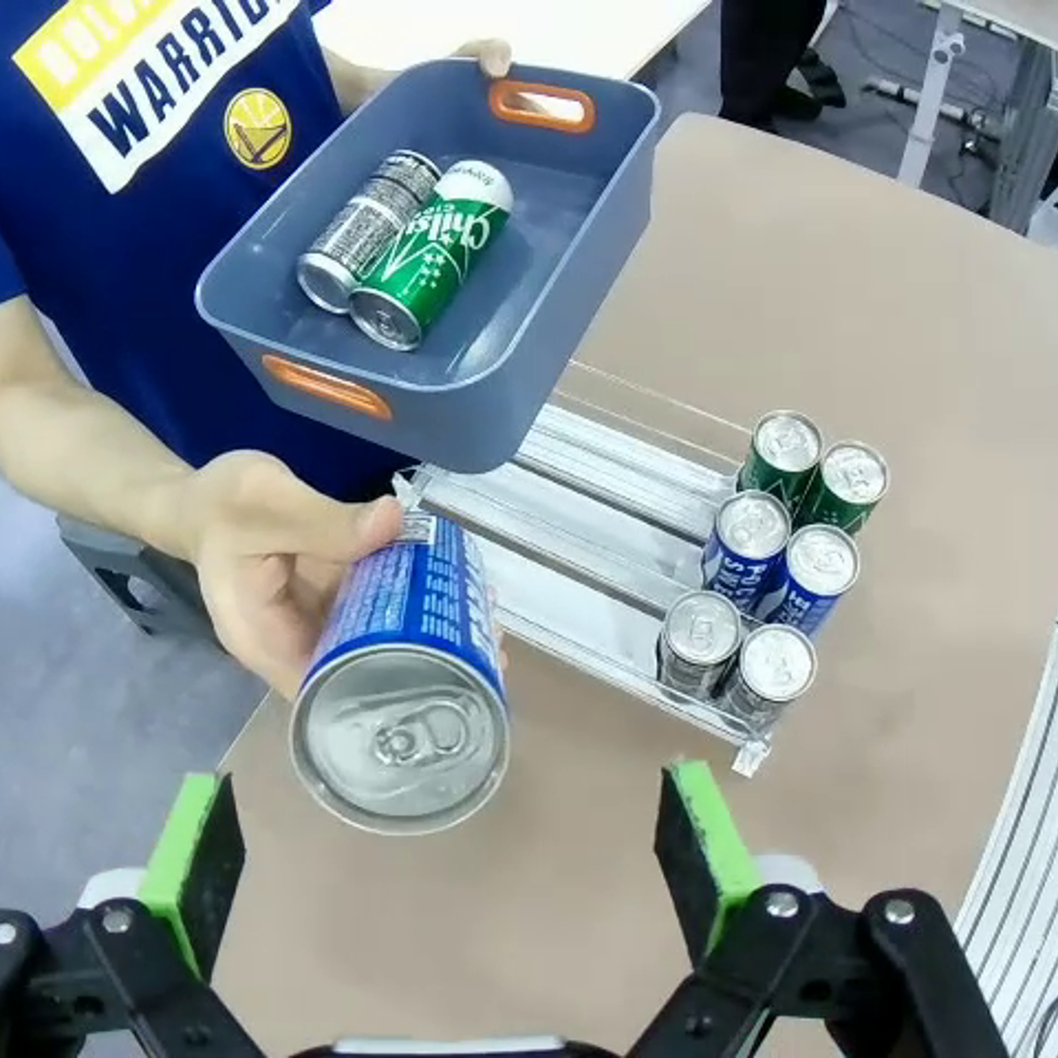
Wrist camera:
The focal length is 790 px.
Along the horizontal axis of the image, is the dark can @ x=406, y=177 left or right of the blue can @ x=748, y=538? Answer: left
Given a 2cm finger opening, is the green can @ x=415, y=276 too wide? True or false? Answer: true
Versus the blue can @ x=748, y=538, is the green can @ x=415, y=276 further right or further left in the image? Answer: left
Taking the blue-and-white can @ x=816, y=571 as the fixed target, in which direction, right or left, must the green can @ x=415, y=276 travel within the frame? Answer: right
